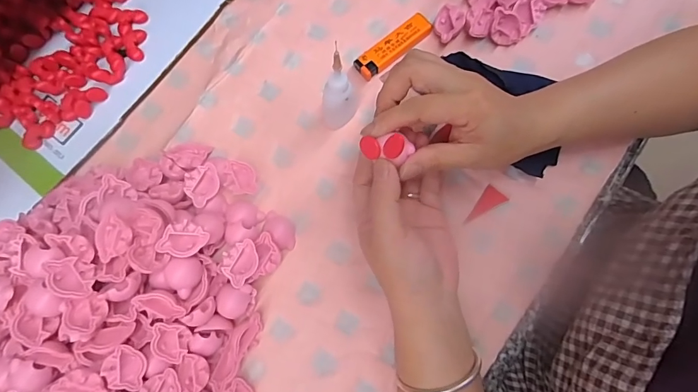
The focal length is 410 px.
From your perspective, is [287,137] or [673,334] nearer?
[673,334]

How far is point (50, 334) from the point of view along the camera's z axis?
29.5 centimetres

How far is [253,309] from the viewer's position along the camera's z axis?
0.342m

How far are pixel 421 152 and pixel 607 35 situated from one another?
0.254 metres

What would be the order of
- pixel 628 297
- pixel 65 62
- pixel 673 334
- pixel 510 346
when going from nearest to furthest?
pixel 673 334 < pixel 628 297 < pixel 510 346 < pixel 65 62

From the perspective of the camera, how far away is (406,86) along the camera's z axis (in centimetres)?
28.1

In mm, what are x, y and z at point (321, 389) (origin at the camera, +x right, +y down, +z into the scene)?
(-22, 157, 329)

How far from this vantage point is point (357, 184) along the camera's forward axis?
1.044 ft

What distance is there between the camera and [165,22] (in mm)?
393

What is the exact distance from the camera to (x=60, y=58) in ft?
1.231

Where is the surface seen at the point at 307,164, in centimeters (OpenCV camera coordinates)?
(-3.8, -2.8, 36.8)

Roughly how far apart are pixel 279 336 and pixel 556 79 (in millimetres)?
340

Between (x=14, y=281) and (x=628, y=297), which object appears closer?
(x=628, y=297)

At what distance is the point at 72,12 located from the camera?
1.271ft

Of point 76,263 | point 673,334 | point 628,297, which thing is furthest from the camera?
point 76,263

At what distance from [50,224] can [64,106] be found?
4.62 inches

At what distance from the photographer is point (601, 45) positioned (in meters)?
0.385

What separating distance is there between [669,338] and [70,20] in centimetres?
53.5

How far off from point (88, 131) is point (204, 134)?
10.5cm

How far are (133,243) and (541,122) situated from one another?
315 mm

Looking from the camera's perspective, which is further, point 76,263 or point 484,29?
point 484,29

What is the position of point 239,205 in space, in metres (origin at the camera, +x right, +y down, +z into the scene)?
(-0.097, 0.009, 0.360)

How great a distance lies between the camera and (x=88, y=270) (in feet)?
0.969
